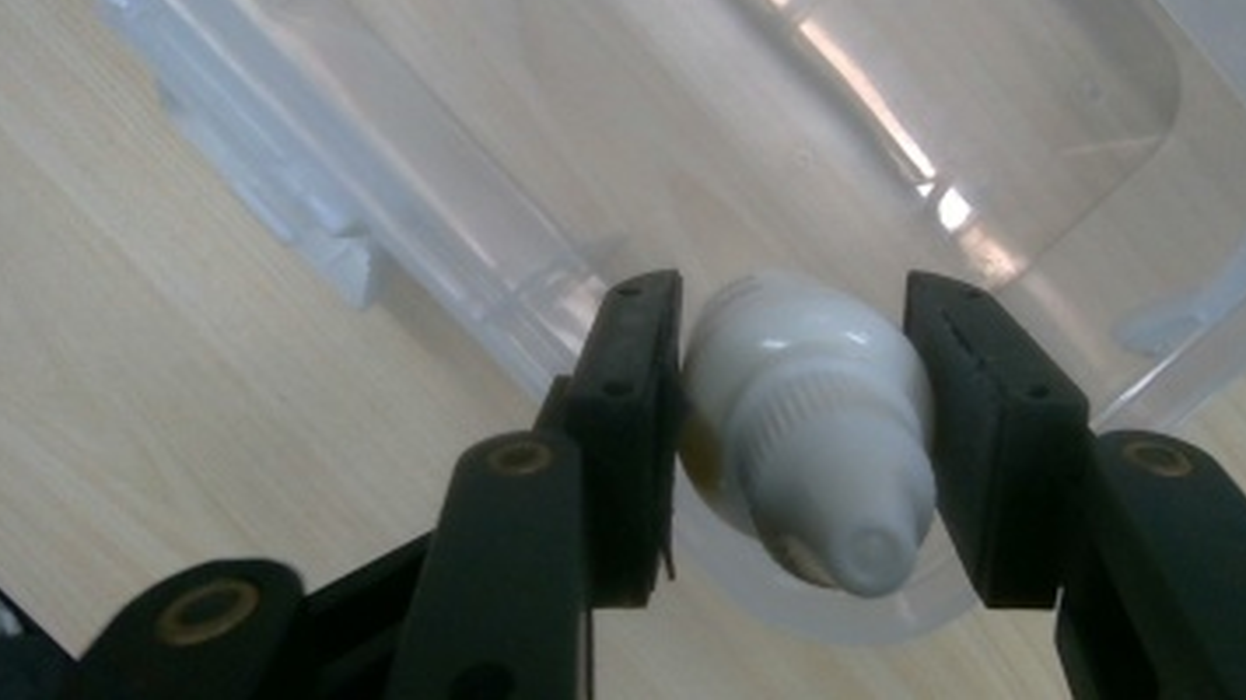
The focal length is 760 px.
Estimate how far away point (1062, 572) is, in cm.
7.5
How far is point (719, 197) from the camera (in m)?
0.237
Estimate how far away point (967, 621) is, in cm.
25.4
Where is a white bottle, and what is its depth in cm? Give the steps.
Location: (806, 376)
Edges: (684, 435), (929, 435)
Size in pixels = 929 - 684 = 245 px
Physical size: about 2.8 cm
Depth = focal length * physical size / size in pixels = 760 * 2.8 / 245 = 8.7 cm
